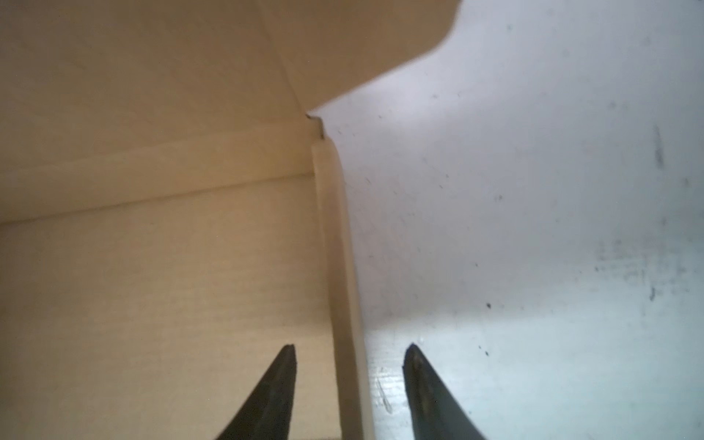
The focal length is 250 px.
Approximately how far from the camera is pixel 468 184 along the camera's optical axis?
0.137 meters

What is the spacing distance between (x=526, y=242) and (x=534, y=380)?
68 millimetres

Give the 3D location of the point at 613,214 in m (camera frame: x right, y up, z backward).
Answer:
(0.139, 0.001, -0.130)

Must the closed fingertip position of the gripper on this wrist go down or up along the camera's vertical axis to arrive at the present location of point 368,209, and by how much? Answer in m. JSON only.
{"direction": "up", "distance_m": 0.054}

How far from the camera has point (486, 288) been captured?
134 millimetres

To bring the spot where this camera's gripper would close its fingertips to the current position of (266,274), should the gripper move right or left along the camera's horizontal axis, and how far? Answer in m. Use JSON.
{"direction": "left", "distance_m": 0.048}

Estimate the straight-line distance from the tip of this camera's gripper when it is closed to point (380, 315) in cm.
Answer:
4.8

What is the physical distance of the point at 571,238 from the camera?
0.132 meters

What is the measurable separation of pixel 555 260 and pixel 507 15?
0.425ft

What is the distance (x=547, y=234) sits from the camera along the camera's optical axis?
0.133 m

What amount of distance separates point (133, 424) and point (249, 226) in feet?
0.435

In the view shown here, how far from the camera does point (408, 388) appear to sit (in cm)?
9.0

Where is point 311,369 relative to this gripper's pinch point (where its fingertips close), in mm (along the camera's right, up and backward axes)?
(-21, -31, -47)

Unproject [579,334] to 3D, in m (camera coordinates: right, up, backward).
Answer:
(0.119, -0.058, -0.129)

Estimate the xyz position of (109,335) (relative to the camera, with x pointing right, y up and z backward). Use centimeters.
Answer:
(-14.9, -6.9, -15.2)

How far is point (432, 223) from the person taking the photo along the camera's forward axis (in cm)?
13.8

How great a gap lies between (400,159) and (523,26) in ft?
0.318

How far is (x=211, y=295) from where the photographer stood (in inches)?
5.80

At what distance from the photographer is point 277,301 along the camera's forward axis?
144mm

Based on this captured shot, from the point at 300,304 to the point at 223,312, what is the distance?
0.046m

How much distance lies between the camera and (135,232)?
0.152 metres

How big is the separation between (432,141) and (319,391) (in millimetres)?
147
